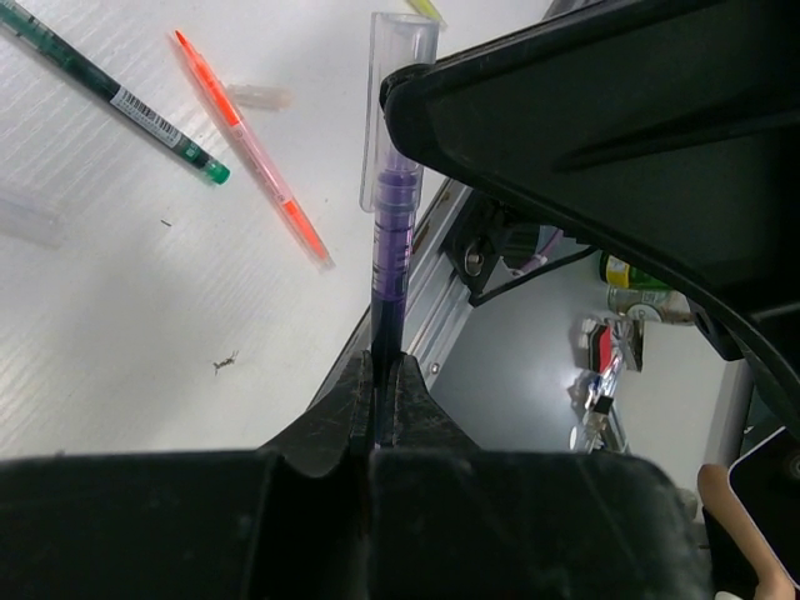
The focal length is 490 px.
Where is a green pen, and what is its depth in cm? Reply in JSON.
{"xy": [140, 118], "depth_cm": 20.4}
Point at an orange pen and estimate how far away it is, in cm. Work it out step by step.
Location: (279, 190)
Opposite edges: (178, 31), (324, 261)
Span in pixels = sqrt((324 - 178)^2 + (261 - 31)^2) = 272 px
Actual span ≈ 13.9 cm
Distance from the camera = focal length * actual span / span in pixels = 490 * 13.9 / 272 = 25.0 cm
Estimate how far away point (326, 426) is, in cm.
8.8
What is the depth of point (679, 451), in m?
2.048
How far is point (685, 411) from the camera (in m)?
2.103
